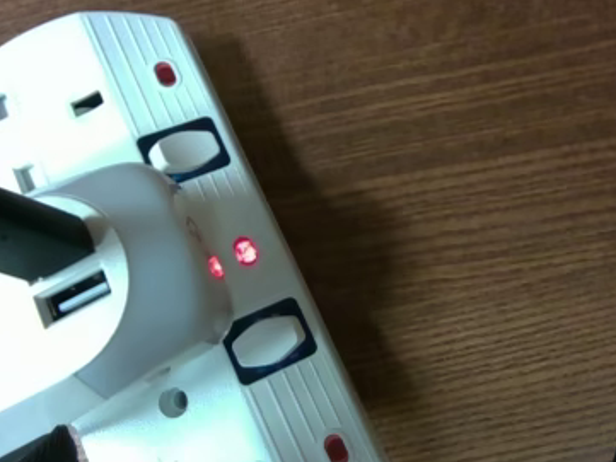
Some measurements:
How long does the switch at [273, 336] measure from end to end?
A: 3.8 centimetres
B: 1.7 centimetres
C: 8.2 centimetres
B
Quick one: depth of the small red light at [164, 69]?
A: 27.0 centimetres
B: 15.0 centimetres
B
The small red light at [164, 69] and the switch at [273, 336]: distance?
A: 7.9 centimetres
B: 32.0 centimetres
C: 15.9 centimetres
A
Before I do anything, I need to know how wide the switch at [273, 336] is.
1.1 centimetres.
What's the range from the camera to the switch at [273, 336]?
A: 29.4 centimetres
B: 2.9 centimetres
C: 13.6 centimetres
D: 6.3 centimetres
C
